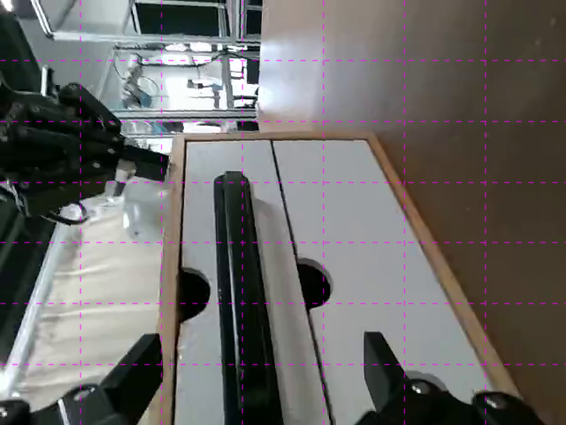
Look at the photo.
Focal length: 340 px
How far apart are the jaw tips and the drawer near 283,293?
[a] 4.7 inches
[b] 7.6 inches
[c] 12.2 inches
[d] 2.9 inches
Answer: d
